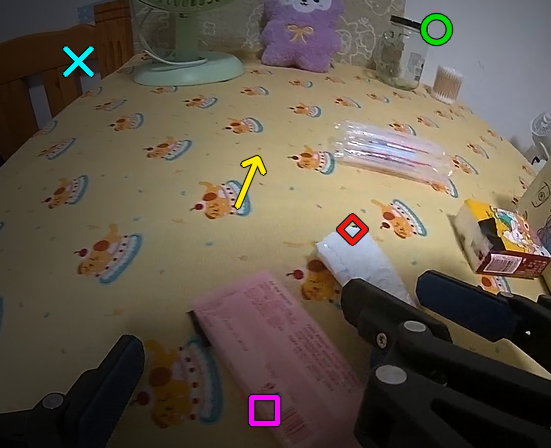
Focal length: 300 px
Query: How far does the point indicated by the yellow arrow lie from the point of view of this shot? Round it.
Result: 23 cm.
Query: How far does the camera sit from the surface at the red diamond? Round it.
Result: 15 cm.
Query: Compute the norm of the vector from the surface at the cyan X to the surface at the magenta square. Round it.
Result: 74 cm.
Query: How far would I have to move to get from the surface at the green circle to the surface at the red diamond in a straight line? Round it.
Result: 67 cm.
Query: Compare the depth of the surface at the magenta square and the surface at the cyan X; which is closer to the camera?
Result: The surface at the magenta square.
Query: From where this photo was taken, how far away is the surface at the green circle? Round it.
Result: 52 cm.
